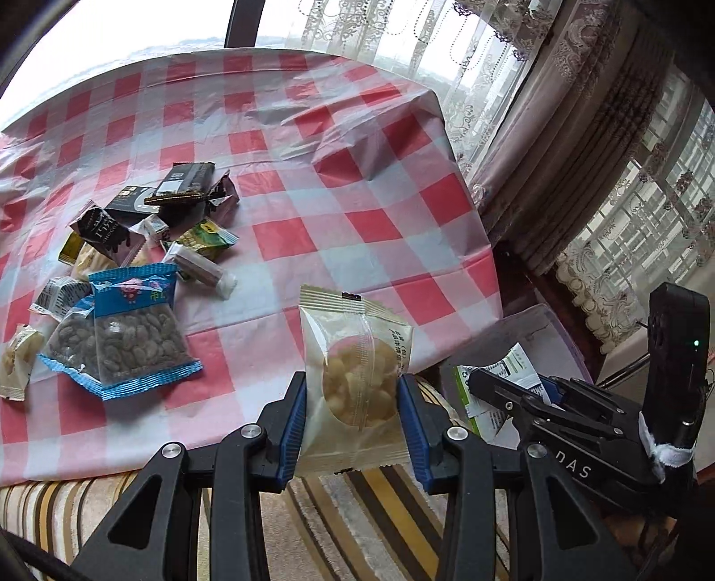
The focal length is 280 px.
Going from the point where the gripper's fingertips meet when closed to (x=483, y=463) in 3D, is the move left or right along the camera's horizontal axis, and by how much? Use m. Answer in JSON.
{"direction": "right", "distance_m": 0.035}

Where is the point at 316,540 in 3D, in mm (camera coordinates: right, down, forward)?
(-17, 110, 97)

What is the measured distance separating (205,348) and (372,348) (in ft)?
0.457

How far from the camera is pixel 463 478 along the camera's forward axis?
0.183 feet

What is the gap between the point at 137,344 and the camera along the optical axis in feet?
0.486

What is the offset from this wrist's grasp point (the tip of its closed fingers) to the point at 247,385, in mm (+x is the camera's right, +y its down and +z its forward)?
(-75, 20, 52)

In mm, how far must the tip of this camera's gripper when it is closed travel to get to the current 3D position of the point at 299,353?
88

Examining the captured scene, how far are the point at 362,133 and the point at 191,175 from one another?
9.22 inches

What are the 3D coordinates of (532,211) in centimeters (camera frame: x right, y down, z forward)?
(107.5, -58.2, 131.6)

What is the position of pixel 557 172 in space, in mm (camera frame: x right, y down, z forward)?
(1142, -761, 1080)

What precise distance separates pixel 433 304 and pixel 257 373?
0.184 metres

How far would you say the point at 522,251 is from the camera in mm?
1474

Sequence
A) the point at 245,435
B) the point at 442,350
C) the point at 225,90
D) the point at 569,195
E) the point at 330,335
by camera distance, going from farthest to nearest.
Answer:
the point at 569,195 → the point at 225,90 → the point at 442,350 → the point at 330,335 → the point at 245,435

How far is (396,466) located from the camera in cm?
13.7

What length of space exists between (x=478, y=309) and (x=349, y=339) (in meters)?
0.226

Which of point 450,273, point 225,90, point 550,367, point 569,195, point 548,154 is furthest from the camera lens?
point 569,195

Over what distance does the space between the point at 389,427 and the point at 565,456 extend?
8.8 centimetres

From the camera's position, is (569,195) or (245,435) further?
(569,195)

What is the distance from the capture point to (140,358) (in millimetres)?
147

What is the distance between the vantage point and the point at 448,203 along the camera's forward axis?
323mm

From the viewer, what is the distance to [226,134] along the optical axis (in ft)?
1.111

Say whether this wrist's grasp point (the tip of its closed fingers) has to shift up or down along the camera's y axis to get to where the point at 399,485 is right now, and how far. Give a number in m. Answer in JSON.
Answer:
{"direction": "down", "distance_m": 0.062}

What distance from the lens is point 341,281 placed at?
0.853 ft

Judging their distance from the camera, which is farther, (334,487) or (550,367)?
(550,367)

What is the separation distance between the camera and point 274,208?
29.4 cm
